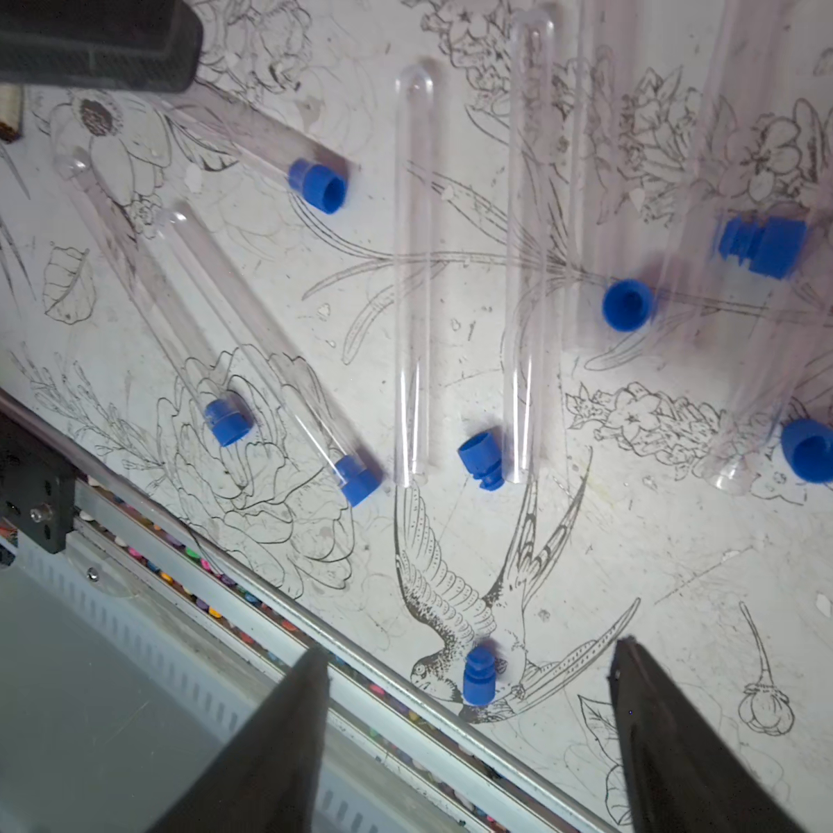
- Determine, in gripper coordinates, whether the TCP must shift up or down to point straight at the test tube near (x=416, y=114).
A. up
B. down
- A
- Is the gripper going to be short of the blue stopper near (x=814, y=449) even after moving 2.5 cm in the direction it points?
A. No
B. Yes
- B
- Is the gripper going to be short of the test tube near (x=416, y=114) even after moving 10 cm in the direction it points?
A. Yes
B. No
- A
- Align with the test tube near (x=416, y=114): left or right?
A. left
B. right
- A
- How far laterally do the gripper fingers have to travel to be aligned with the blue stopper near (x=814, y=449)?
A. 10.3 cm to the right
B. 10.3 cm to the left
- A
